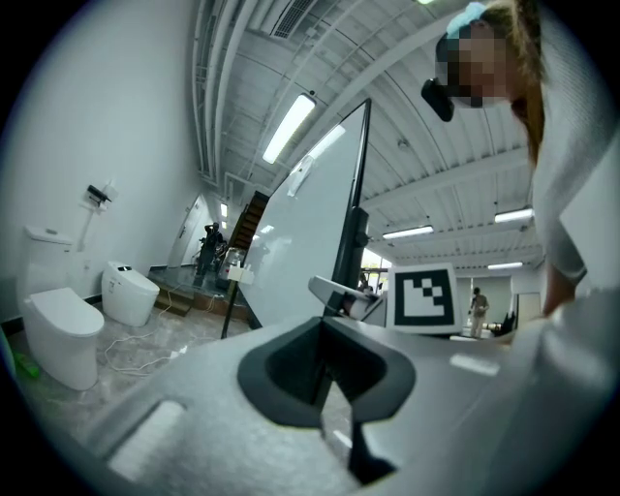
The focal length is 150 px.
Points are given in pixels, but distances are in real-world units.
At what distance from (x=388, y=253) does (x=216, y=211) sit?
17.809ft

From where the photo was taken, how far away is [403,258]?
4633 millimetres

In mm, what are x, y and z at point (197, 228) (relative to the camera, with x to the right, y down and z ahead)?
(-3361, -498, 3509)

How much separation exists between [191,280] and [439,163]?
15.067 feet

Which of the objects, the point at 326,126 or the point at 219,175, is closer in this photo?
the point at 326,126

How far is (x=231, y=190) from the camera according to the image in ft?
9.97

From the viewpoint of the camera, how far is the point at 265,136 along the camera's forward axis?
1752 mm

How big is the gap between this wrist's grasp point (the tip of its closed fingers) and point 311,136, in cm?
196.4

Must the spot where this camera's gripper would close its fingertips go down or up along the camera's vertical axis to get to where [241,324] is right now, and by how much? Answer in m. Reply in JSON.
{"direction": "down", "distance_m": 1.225}

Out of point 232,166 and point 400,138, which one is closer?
point 400,138

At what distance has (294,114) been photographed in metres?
1.15

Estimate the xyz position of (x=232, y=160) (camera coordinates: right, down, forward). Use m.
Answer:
(-1.597, -1.672, 2.404)

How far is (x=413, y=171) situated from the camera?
1715 millimetres

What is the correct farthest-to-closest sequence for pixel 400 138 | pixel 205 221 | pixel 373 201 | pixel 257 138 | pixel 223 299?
pixel 205 221, pixel 373 201, pixel 223 299, pixel 257 138, pixel 400 138

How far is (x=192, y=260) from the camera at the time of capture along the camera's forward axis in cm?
358.1

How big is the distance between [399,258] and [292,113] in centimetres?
512.0

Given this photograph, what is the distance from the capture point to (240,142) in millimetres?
1965

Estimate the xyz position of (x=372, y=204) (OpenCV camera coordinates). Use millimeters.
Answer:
(1069, -751, 2539)

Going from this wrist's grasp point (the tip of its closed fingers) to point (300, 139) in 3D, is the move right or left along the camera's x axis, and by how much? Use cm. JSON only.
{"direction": "left", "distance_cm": 19.8}

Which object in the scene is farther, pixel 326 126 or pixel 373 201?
pixel 373 201

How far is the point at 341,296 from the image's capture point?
0.17 metres

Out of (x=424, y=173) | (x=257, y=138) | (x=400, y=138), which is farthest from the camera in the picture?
(x=257, y=138)

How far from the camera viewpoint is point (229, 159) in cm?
238.3

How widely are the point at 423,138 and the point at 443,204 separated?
1.41 meters

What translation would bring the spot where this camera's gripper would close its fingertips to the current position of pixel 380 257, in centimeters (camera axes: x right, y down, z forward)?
(191.0, 29.0, 393.5)

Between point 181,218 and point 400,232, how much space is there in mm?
4622

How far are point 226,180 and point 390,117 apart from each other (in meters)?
3.11
